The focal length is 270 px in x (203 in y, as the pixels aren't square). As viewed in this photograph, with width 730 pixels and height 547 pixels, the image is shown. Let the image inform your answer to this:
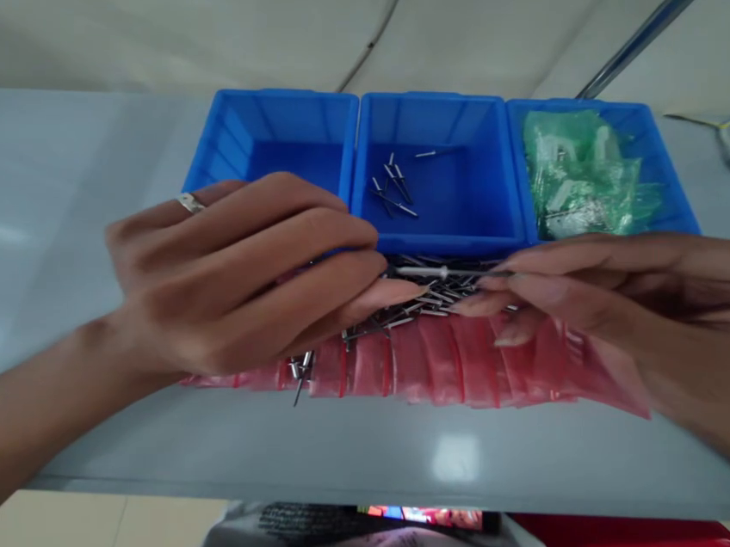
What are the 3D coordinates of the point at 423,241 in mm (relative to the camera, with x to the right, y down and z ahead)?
(32, -23, 147)

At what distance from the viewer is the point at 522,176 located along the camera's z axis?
16.0 cm

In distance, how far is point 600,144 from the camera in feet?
0.536

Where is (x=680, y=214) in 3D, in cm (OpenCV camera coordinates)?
(18.5, -4.6, 15.5)

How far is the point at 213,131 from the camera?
0.171 metres

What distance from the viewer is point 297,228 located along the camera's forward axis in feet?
0.257

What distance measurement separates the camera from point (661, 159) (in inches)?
6.54

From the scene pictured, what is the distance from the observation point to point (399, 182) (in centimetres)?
20.9

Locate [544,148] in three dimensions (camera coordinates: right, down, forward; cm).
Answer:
(11.1, -10.3, 16.2)

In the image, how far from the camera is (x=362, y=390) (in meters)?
0.154

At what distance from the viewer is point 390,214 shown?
0.202 metres

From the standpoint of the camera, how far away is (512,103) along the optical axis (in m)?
0.177
